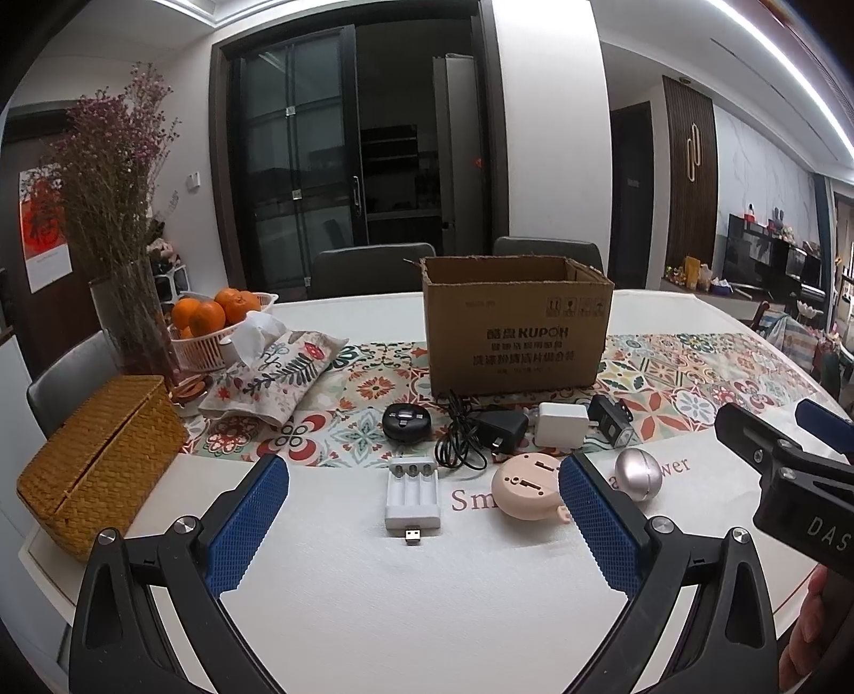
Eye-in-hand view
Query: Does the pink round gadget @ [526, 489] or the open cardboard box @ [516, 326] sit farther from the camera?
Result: The open cardboard box
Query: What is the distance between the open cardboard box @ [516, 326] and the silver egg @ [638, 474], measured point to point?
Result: 20.9cm
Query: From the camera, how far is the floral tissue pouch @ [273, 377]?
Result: 38.0cm
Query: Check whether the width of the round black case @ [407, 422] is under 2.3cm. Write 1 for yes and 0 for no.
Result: 0
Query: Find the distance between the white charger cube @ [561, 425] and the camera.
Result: 31.0cm
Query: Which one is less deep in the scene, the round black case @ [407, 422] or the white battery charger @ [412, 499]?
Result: The white battery charger
